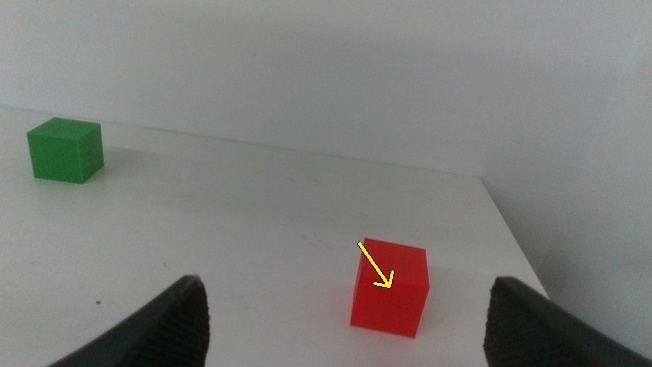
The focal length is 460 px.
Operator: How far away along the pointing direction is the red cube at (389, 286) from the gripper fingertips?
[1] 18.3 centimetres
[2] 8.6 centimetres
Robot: [1]
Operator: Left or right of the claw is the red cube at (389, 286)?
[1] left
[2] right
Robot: [2]
